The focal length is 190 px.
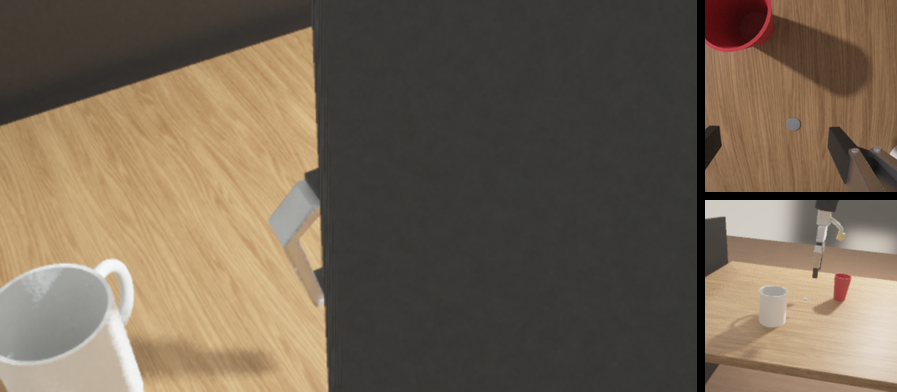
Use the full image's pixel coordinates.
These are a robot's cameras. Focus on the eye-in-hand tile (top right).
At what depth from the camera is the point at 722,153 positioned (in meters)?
0.27

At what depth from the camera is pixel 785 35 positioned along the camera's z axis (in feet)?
0.77

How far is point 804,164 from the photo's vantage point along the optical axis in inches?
10.96

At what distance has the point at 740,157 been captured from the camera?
27.3 centimetres

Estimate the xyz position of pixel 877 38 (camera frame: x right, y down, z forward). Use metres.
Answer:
(0.110, -0.080, 0.240)

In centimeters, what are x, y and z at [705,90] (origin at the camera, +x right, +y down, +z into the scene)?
(-14.0, -0.7, 24.8)

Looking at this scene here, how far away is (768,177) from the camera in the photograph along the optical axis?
0.926 feet

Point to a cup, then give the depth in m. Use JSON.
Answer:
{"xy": [734, 13], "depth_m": 0.195}

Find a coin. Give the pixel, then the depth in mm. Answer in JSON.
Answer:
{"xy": [792, 123], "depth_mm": 260}

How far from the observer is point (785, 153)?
0.895ft

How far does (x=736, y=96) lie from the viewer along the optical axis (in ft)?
0.82

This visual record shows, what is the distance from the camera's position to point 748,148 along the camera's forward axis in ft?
0.88
